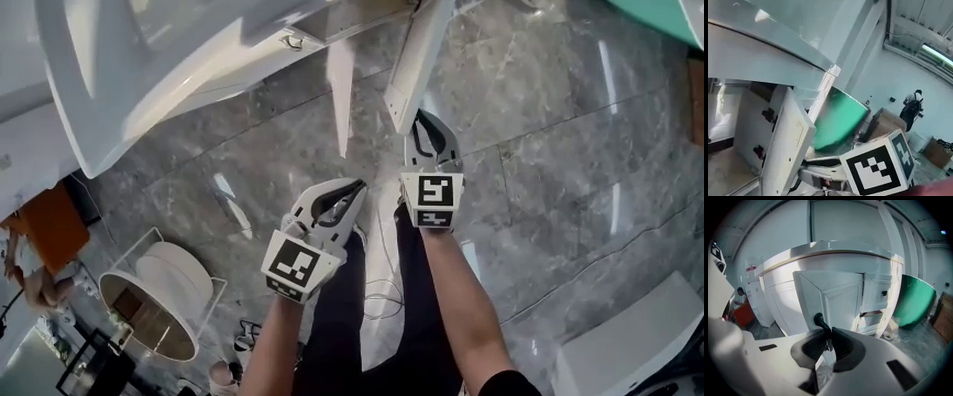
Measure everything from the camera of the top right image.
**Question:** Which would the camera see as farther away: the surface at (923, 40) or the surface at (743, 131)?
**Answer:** the surface at (923, 40)

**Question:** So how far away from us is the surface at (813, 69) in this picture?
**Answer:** 1.7ft

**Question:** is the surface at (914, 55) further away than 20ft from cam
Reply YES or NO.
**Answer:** NO

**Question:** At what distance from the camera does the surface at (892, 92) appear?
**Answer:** 13.6ft

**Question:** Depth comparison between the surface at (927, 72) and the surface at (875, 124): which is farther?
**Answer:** the surface at (927, 72)

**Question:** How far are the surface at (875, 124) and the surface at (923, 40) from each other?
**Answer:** 9.2ft

